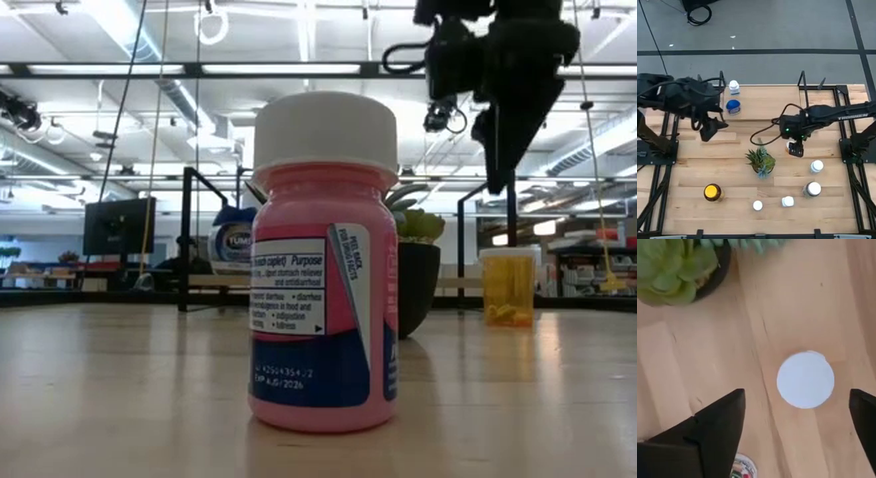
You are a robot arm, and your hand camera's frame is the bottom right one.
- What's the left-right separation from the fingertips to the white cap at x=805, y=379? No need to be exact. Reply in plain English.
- About 1 centimeter to the right, I think.
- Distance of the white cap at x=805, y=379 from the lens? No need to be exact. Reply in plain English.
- It's 17 centimeters away.
